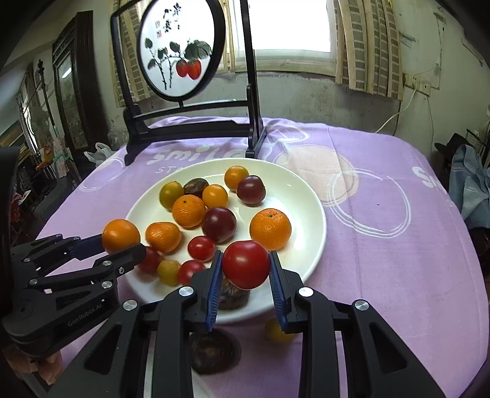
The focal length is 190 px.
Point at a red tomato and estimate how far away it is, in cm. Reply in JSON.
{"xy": [245, 263], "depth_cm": 10.3}
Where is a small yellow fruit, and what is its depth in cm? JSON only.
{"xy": [274, 333], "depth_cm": 13.2}
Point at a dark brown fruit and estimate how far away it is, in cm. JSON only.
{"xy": [196, 185], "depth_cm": 26.9}
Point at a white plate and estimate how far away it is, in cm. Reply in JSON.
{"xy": [290, 195], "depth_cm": 25.5}
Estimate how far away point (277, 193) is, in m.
0.267
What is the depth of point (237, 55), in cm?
75.3
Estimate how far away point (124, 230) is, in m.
0.138
